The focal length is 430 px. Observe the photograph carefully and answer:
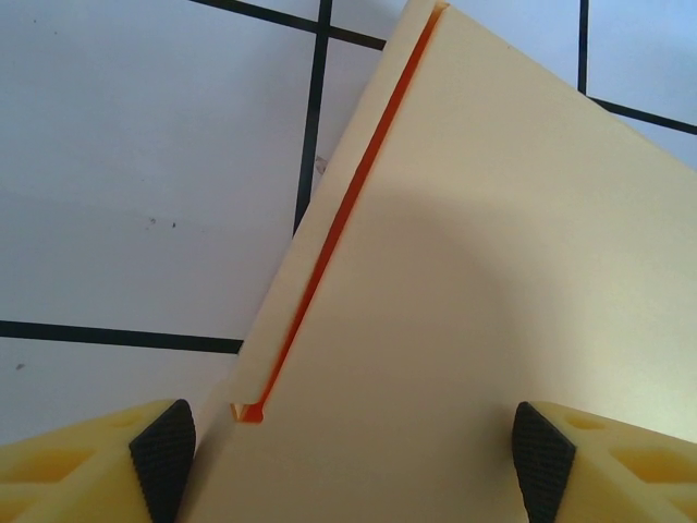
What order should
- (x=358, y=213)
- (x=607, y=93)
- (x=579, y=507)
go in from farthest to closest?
(x=607, y=93) > (x=358, y=213) > (x=579, y=507)

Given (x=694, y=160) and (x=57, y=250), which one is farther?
(x=694, y=160)

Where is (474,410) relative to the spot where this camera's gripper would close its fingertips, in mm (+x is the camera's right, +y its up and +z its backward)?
(27, 2, 0)

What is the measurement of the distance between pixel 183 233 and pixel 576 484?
0.348 ft

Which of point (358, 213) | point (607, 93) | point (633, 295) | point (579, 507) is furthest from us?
point (607, 93)

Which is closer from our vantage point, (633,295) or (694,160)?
(633,295)

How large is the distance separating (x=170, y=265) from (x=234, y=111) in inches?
1.90

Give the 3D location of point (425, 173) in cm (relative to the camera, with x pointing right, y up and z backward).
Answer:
(1.7, 2.0, -9.4)

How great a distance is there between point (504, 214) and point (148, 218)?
92mm

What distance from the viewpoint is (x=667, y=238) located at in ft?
0.375

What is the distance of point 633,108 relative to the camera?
167mm

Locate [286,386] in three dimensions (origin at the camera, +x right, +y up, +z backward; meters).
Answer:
(-0.011, -0.024, -0.083)

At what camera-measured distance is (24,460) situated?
6.8 cm

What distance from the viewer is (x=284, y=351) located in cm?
8.4

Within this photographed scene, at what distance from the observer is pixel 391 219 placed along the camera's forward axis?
0.299ft

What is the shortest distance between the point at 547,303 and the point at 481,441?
1.38 inches

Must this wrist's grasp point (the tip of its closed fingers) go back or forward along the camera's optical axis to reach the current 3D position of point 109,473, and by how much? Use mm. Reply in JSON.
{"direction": "back", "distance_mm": 29}

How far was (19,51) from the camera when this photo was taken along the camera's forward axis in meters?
0.112

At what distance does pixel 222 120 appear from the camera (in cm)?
12.5

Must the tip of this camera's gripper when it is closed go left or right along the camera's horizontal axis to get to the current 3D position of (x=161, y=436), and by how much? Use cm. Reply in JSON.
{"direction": "left", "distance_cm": 3.6}

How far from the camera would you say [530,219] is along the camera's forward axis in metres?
0.101

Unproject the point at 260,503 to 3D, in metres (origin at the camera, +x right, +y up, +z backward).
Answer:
(-0.016, -0.046, -0.082)

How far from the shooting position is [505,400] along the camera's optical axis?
9.6 centimetres

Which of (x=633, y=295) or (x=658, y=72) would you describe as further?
(x=658, y=72)

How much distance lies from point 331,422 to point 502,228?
0.186 ft

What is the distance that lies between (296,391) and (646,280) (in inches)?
3.71

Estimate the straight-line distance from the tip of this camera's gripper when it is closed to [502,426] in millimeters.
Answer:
34
